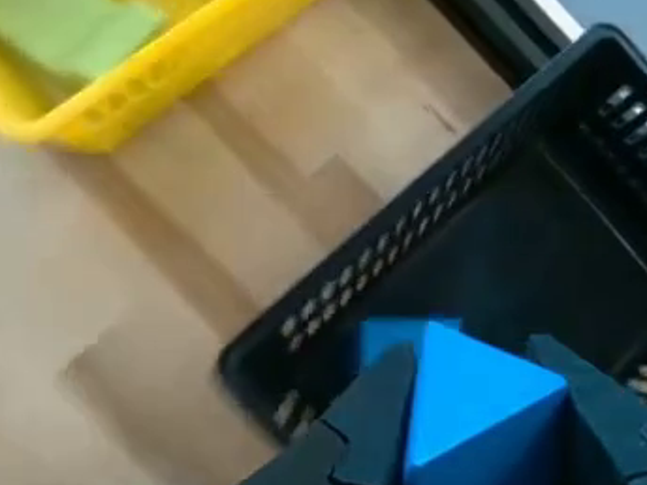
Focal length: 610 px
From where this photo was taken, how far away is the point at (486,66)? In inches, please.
Approx. 9.1 in
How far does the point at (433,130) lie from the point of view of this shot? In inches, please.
Approx. 8.8 in
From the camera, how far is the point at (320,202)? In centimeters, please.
Approx. 21.5 cm
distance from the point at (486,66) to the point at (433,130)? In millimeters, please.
Approx. 35 mm
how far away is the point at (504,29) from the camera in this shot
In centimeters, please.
Approx. 21.4 cm
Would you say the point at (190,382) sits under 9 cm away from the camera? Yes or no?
No
